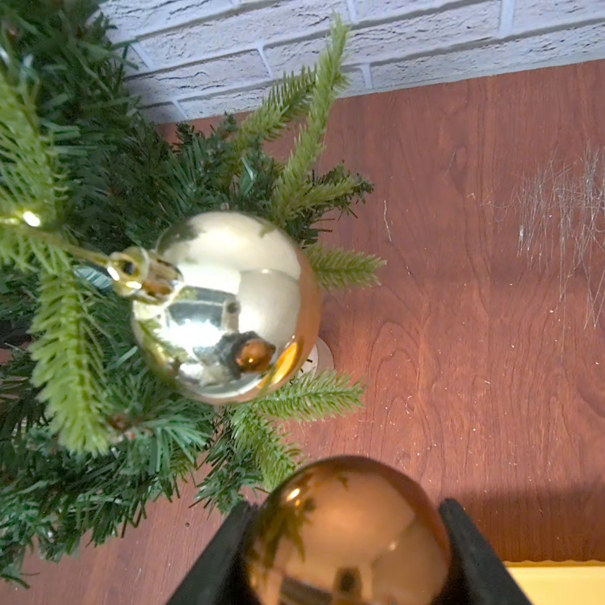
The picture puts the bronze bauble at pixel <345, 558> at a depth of six centimetres.
